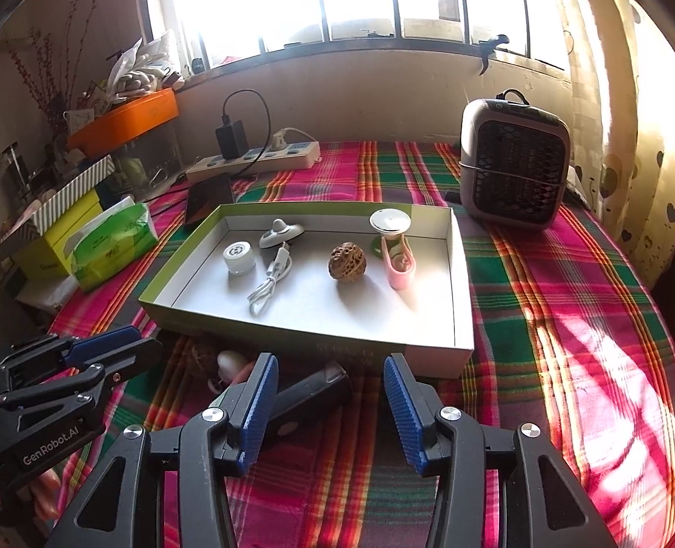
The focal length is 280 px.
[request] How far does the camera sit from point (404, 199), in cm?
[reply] Close to 31.7 cm.
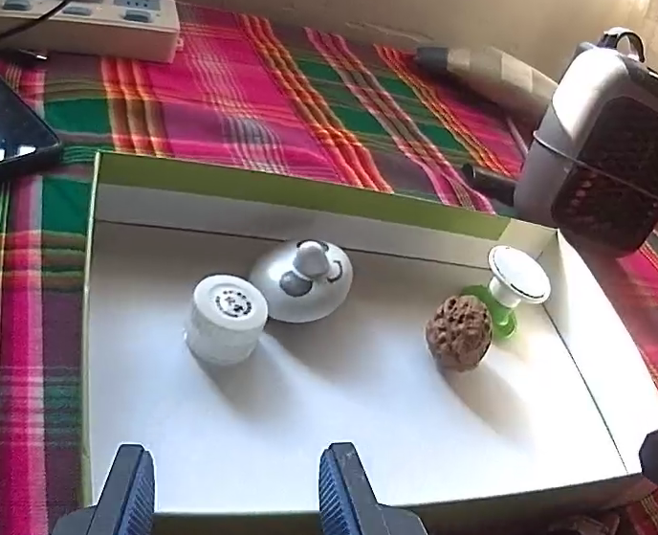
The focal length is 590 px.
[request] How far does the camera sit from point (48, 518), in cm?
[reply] Close to 14.0 cm.
